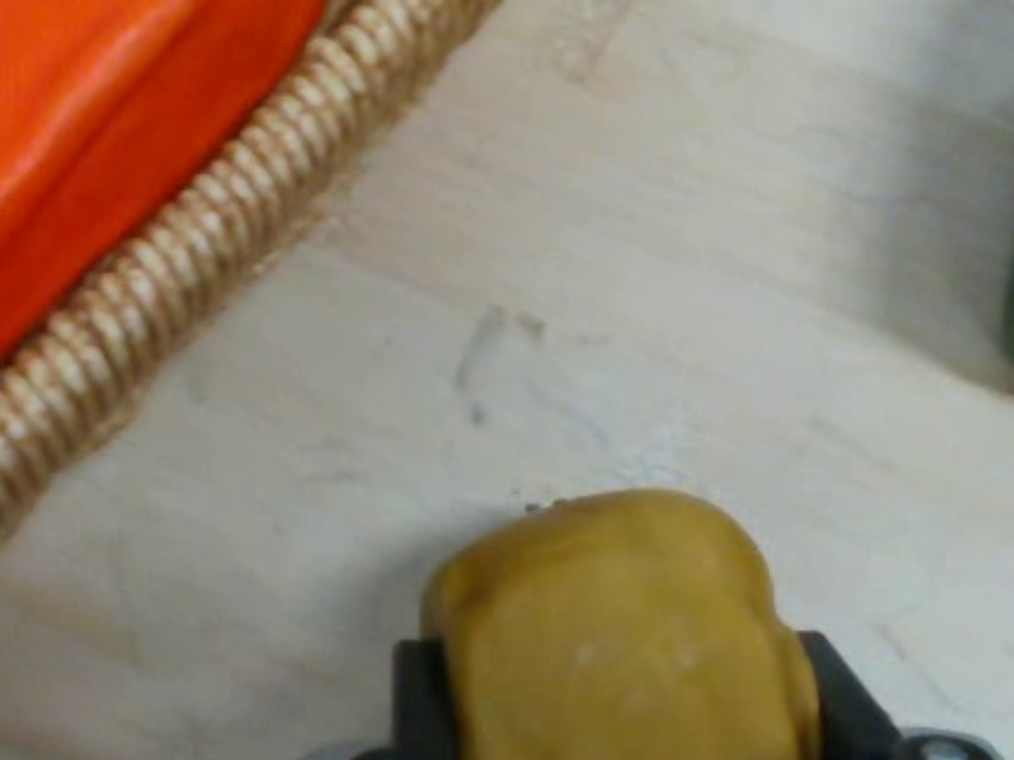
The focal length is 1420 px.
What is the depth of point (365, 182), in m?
0.253
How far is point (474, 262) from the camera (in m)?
0.248
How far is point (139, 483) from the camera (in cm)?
23.7
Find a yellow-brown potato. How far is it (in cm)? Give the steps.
Location: (641, 704)
Edge pixels: (463, 739), (818, 697)
Span in pixels = √((818 - 463)² + (739 - 697)²) = 357 px
Real span ≈ 4.3 cm
Distance = focal length × real span / span in pixels = 1420 × 4.3 / 357 = 17.1 cm
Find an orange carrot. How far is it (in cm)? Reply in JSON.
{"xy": [55, 109], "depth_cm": 20.5}
